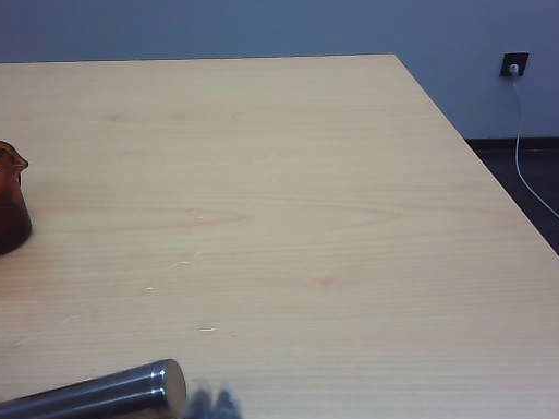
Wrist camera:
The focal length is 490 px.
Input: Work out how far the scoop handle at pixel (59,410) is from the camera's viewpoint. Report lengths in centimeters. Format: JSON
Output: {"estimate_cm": 15.5}
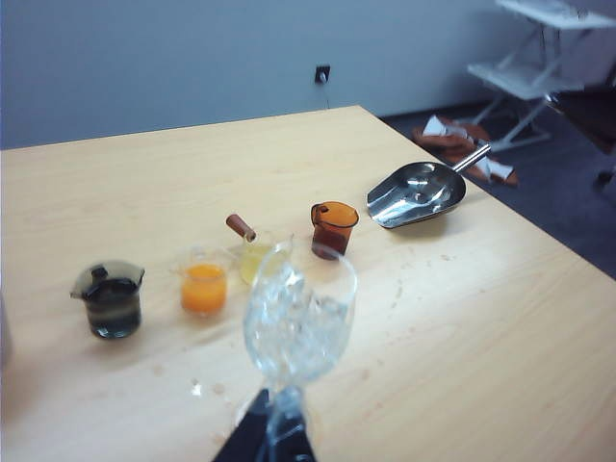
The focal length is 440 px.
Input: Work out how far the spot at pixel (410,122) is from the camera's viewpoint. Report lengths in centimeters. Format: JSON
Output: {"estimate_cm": 291.7}
